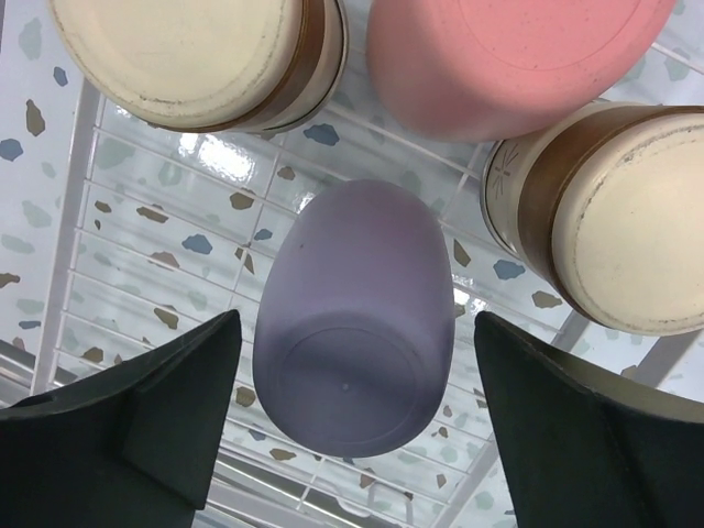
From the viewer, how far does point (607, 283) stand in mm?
125

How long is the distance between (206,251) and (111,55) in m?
0.17

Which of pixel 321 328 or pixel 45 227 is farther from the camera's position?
pixel 45 227

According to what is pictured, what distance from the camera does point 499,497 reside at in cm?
32.5

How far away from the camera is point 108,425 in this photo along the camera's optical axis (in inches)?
2.87

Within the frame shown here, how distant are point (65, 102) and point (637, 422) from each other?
299mm

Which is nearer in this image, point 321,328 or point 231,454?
point 321,328

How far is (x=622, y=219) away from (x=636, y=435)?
0.08m

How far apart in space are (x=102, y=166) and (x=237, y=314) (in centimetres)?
16.9

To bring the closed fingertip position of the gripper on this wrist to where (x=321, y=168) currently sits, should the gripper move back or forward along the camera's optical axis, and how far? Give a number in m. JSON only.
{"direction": "forward", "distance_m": 0.097}

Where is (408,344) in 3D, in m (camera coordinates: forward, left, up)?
(0.111, -0.012, -0.019)

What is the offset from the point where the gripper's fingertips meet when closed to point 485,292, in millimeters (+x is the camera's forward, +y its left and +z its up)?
(119, -79, 5)

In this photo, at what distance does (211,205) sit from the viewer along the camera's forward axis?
25.8cm

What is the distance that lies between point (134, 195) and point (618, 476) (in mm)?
272

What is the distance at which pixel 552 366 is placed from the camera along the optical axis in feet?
0.30

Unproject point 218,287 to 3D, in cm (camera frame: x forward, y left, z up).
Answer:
(27.7, 9.1, -1.1)

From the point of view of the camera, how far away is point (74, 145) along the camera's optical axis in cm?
24.6

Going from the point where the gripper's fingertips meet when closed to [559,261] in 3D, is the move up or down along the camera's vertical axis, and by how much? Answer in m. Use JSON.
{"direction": "up", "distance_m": 0.021}

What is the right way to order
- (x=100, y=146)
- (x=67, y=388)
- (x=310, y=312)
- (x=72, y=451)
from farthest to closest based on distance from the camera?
(x=100, y=146)
(x=310, y=312)
(x=67, y=388)
(x=72, y=451)

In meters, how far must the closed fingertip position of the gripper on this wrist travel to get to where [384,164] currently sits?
0.12

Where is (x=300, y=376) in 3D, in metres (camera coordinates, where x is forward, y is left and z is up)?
(0.116, 0.016, -0.028)

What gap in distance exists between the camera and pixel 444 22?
86 mm

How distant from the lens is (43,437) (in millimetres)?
58

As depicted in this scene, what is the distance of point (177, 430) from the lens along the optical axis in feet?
0.33

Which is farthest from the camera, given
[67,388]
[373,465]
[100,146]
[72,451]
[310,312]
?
[373,465]

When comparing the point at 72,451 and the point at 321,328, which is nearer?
the point at 72,451

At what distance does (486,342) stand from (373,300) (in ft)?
0.15
